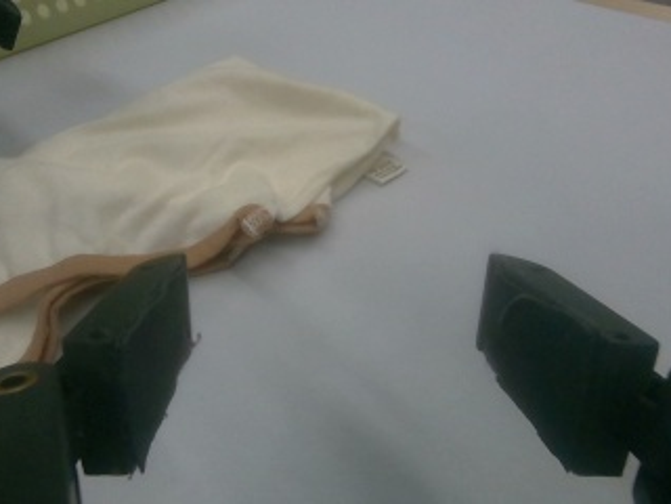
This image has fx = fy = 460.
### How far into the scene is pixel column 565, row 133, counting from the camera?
25.6 centimetres

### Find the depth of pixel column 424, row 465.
13.8 centimetres

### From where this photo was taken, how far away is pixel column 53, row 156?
22.5 centimetres

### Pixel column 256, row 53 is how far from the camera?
32.4 centimetres

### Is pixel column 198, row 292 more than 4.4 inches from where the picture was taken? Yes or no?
yes

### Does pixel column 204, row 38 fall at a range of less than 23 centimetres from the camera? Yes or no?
no

